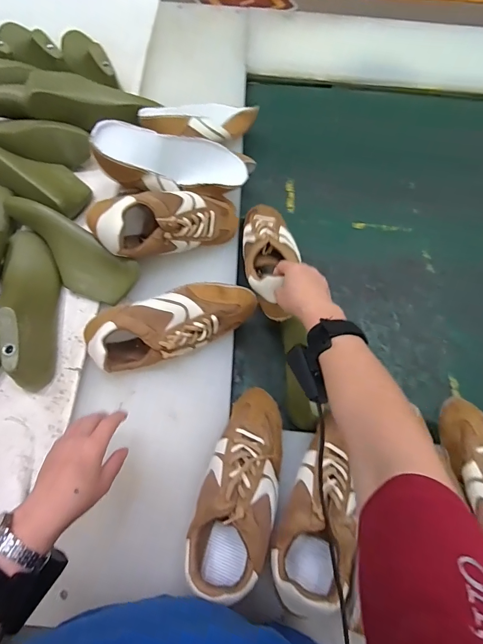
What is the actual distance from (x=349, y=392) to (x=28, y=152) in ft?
2.258

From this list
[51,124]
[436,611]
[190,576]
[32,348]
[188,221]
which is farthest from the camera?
[51,124]

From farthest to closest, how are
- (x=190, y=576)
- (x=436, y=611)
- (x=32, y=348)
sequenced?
1. (x=32, y=348)
2. (x=190, y=576)
3. (x=436, y=611)

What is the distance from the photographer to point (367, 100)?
0.962 metres

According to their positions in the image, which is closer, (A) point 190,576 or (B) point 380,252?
(A) point 190,576

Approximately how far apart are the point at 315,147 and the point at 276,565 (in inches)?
33.52

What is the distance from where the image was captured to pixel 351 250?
74.9cm

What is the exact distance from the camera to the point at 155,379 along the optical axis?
1.852 ft

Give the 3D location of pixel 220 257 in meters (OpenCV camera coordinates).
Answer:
(-0.040, -0.120, 0.676)

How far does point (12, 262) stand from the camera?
57.5 cm

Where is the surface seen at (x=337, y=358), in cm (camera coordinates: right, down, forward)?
(9.5, 3.6, 39.0)

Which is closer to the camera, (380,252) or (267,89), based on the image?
(380,252)

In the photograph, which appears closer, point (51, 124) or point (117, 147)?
point (117, 147)

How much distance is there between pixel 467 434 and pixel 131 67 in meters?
0.991

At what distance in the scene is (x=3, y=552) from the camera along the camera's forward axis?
321 millimetres

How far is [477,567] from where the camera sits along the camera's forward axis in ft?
0.766

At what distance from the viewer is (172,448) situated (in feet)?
1.776

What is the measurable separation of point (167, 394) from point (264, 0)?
1504 mm

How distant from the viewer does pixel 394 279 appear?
740mm

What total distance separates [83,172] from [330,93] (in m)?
0.681

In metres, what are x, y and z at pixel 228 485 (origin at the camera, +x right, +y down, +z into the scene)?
(-0.017, 0.197, 0.468)

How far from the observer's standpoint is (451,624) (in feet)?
0.694

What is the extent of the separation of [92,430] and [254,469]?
0.211m
